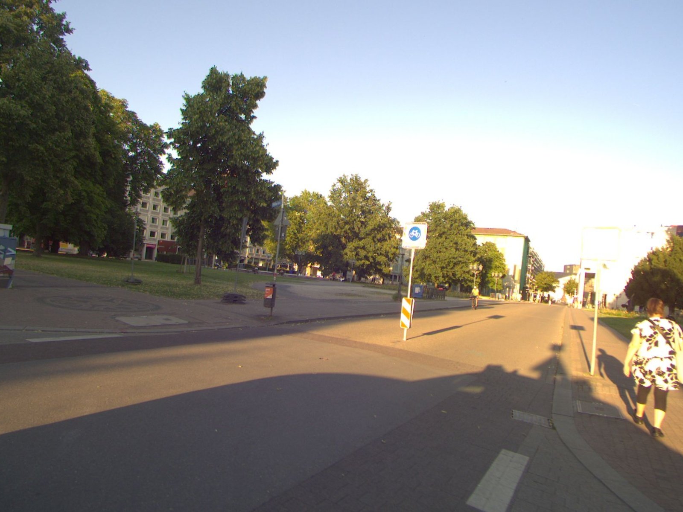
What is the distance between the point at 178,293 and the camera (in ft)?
50.9

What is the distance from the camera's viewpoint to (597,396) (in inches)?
296

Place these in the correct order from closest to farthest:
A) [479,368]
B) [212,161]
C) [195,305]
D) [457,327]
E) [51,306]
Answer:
1. [479,368]
2. [51,306]
3. [195,305]
4. [457,327]
5. [212,161]

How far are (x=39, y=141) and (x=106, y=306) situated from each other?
15164 mm

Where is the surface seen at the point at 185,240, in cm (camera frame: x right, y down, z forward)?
(-743, -72, 1982)

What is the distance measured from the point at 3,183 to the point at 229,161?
1490 cm

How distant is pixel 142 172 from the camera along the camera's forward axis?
4740cm

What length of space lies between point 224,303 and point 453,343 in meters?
7.88

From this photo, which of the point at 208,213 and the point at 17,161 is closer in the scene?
the point at 208,213

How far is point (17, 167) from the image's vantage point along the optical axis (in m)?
22.2

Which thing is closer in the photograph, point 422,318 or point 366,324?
point 366,324

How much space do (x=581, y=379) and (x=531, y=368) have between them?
51.5 inches

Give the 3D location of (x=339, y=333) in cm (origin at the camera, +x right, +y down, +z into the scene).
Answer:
(-6, 205, 1163)

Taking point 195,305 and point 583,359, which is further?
point 195,305

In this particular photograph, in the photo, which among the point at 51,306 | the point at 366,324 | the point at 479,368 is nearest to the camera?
the point at 479,368

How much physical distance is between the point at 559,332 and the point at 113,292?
19824 millimetres

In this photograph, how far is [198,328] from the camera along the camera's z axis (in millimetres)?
9761

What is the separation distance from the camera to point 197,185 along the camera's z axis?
16.8 metres

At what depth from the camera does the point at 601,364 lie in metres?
10.7

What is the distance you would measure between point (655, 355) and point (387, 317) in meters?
13.5

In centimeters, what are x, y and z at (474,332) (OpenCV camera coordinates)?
(488, 272, 1569)

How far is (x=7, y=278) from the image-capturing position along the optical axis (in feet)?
37.3

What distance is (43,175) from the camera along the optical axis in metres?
21.5
